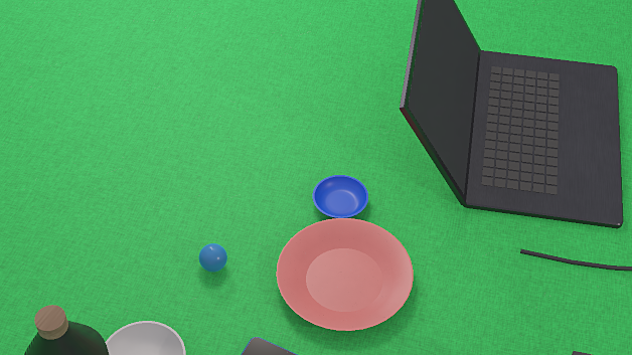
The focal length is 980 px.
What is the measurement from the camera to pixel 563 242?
141.4 centimetres

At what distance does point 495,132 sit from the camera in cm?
154.0

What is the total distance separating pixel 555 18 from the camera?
1737 mm

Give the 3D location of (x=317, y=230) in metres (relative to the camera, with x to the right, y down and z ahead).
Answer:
(0.002, 0.076, 1.404)

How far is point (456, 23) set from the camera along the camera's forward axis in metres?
1.581

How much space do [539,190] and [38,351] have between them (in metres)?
0.790

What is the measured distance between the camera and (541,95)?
1.593 meters

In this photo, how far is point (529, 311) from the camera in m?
1.338

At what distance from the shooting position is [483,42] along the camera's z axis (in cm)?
169.5

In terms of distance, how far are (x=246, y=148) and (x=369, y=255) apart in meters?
0.280

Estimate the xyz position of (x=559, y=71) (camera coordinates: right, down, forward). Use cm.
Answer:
(40.4, -17.5, 163.0)

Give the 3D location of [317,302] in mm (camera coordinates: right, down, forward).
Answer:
(2, 170, 1342)

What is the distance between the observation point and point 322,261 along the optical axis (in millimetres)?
1386

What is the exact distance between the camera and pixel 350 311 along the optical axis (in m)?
1.333

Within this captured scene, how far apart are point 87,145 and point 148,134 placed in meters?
0.096
